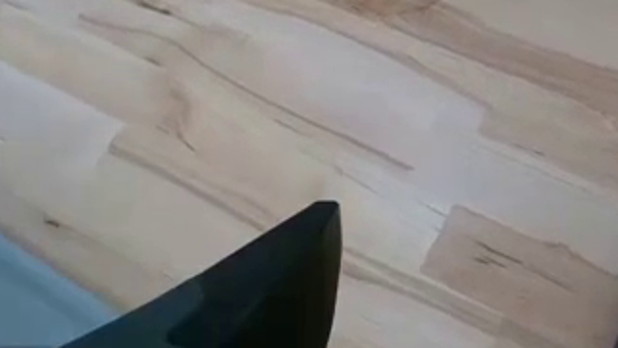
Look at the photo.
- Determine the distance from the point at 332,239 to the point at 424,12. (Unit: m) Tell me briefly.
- ~0.324 m
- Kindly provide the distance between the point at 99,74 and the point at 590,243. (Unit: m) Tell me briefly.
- About 0.335 m.
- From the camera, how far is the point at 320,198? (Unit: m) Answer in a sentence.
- I'd estimate 0.373 m.
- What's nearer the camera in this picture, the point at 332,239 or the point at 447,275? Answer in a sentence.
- The point at 332,239 is closest.
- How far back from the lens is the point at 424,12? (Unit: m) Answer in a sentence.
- I'd say 0.395 m.
